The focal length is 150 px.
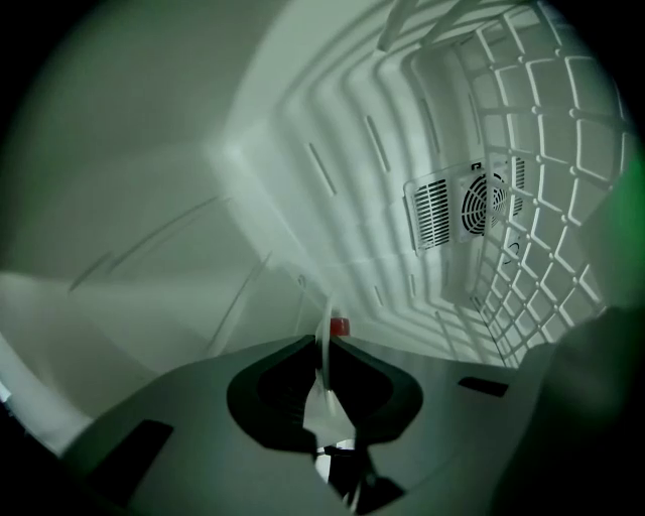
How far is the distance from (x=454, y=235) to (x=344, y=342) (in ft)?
0.653

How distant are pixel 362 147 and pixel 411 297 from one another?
24.9cm

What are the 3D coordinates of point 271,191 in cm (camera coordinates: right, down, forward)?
(-5.5, -7.2, 15.7)

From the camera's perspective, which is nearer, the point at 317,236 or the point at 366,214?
the point at 366,214

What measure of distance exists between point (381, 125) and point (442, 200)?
0.108 metres

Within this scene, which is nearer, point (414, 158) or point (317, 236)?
point (414, 158)

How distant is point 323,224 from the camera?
18.0cm

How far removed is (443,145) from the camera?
0.109 metres

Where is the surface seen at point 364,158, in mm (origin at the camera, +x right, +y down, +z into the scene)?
(42, -96, 131)

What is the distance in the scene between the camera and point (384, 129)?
0.112 m

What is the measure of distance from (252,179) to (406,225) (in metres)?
0.184

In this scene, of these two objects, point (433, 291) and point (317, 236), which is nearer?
point (317, 236)

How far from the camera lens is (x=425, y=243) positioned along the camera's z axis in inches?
7.14

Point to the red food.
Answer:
(341, 326)

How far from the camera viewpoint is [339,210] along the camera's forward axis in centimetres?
16.8

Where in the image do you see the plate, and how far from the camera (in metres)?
(325, 352), 0.095 metres

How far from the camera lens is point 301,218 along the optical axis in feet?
0.580

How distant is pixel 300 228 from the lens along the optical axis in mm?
185

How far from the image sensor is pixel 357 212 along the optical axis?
6.59 inches
